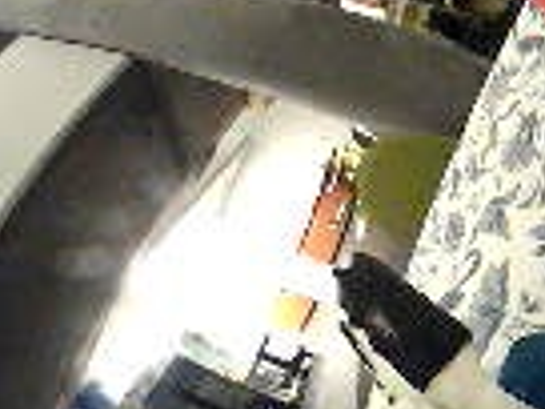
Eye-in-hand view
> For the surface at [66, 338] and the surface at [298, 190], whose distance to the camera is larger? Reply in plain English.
That would be the surface at [298, 190].
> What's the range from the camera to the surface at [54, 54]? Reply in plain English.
Approximately 1.76 metres.
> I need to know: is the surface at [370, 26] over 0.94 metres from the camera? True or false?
True.
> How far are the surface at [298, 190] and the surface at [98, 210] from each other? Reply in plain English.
Just about 3.57 metres.
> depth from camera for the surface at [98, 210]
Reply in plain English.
About 2.08 metres from the camera.
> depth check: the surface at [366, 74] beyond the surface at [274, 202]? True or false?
False.
